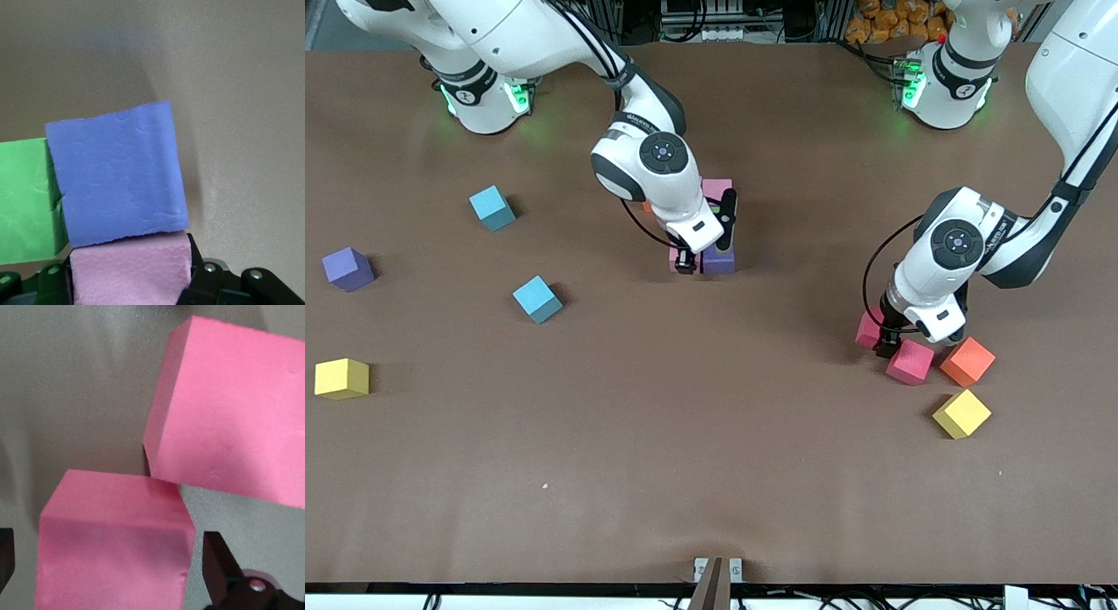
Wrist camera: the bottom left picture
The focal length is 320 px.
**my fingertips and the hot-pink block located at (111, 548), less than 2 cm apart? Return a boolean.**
false

